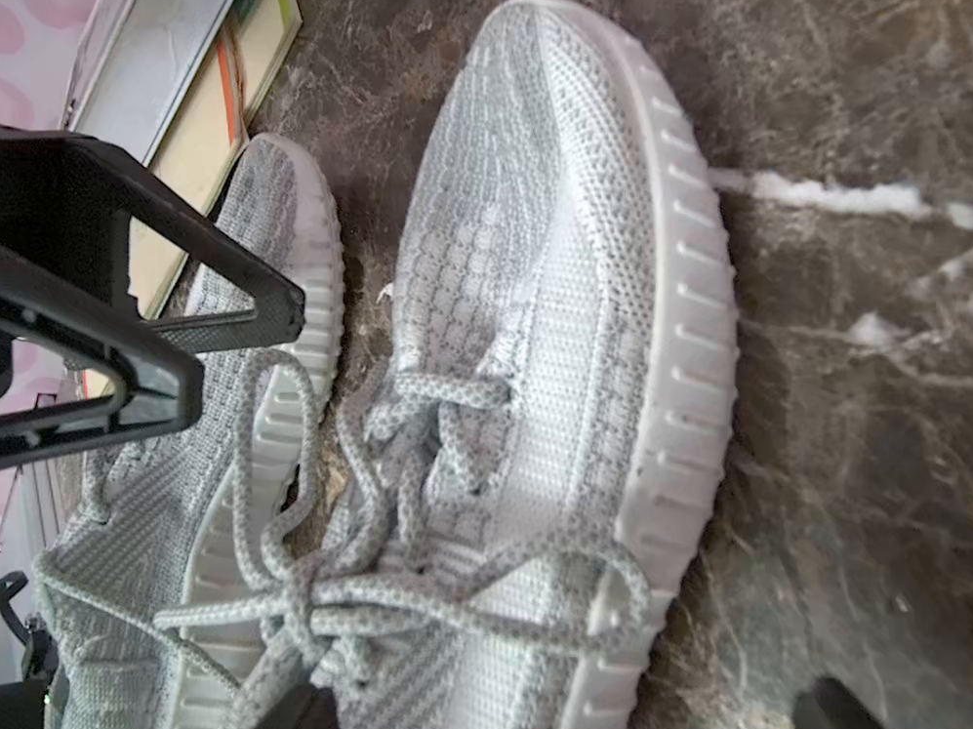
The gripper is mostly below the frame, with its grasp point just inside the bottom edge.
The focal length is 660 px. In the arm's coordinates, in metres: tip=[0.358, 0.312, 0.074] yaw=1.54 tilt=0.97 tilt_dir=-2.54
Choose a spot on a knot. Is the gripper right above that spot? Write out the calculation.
Knot: pixel (303, 596)
Spot straight below the gripper: (746, 666)
Gap right in the picture ≈ -0.061 m
Gap up in the picture ≈ 0.013 m
Picture right, in the arm's axes = (cos(yaw), sin(yaw)) = (cos(1.54), sin(1.54)) = (0.031, 1.000)
Picture up, in the arm's axes = (-sin(yaw), cos(yaw)) = (-1.000, 0.031)
Move = gap right × picture right + gap up × picture up = -0.061 × (0.031, 1.000) + 0.013 × (-1.000, 0.031) = (-0.015, -0.061) m
Goal = tip + move = (0.358, 0.312) + (-0.015, -0.061) = (0.343, 0.251) m
Length of the move = √((-0.015)² + (-0.061)²) = 0.063 m
Lined up (within 0.02 m)? 0.063 ≥ 0.02, so no
